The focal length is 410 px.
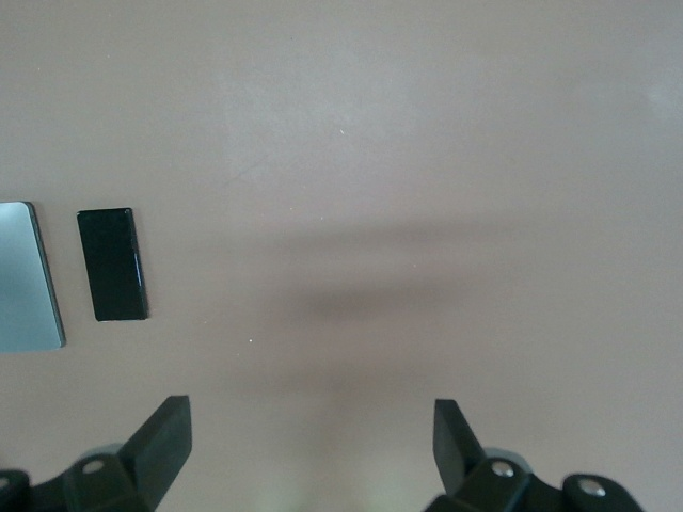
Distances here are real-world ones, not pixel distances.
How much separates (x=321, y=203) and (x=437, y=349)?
0.266 meters

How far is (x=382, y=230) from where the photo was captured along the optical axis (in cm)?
55.7

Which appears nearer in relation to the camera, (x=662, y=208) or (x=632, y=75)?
(x=632, y=75)

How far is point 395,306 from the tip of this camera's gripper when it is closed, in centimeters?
42.5

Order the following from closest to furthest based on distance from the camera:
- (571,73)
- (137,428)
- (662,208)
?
(571,73) < (662,208) < (137,428)

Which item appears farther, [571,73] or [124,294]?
[124,294]

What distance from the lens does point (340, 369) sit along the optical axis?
0.602 meters

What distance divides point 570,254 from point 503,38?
0.295m

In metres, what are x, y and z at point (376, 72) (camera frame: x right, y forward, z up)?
(0.040, 0.514, 0.232)

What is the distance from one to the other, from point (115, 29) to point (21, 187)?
0.243 meters

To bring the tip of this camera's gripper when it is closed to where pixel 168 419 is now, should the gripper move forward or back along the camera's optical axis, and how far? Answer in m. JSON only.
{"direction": "back", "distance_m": 0.033}

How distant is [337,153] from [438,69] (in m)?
0.161

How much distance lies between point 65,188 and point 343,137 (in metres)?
0.375

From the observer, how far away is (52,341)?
586 mm

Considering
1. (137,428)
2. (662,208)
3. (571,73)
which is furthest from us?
(137,428)

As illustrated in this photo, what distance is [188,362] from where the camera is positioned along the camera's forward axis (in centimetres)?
60.0

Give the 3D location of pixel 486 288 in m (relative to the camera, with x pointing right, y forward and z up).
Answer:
(0.198, 0.575, -0.043)

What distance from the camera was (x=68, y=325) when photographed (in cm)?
58.8

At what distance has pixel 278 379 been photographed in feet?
1.986

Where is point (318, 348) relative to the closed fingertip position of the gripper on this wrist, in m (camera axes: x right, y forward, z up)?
(-0.026, 0.431, -0.071)

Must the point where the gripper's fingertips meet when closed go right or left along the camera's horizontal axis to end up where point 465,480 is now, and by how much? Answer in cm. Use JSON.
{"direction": "right", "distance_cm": 4.3}

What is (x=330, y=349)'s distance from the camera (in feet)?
1.951

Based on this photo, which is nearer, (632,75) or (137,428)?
(632,75)

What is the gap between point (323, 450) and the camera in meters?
0.631

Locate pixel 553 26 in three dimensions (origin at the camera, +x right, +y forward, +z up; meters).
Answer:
(0.256, 0.502, 0.284)

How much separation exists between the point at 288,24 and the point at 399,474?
0.658 m

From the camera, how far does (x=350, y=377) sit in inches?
23.79
